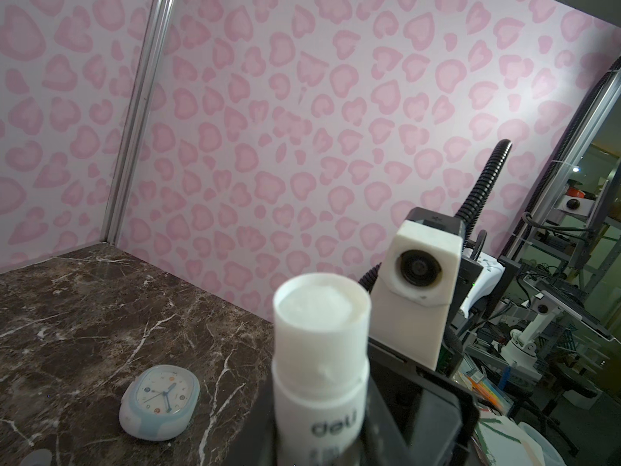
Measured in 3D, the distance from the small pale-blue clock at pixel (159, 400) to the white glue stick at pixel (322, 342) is 457mm.
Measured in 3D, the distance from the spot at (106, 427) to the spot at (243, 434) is 449mm.
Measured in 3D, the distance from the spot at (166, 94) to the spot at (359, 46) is 509mm.
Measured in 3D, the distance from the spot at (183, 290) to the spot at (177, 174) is 299mm.
